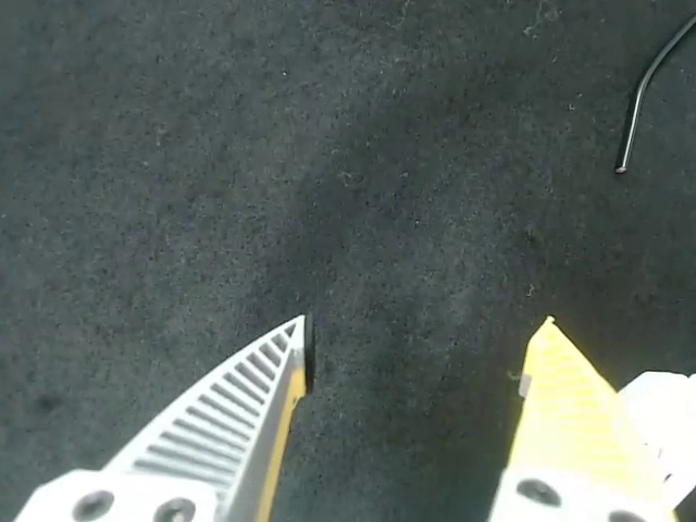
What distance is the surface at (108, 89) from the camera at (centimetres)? 18.2 centimetres
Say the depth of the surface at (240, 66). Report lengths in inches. 7.3 inches
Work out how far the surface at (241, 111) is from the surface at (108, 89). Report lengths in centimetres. 4.9 centimetres
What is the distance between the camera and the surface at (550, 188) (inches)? 7.3 inches
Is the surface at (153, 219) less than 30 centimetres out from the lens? yes
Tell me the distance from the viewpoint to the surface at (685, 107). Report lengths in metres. 0.193 metres
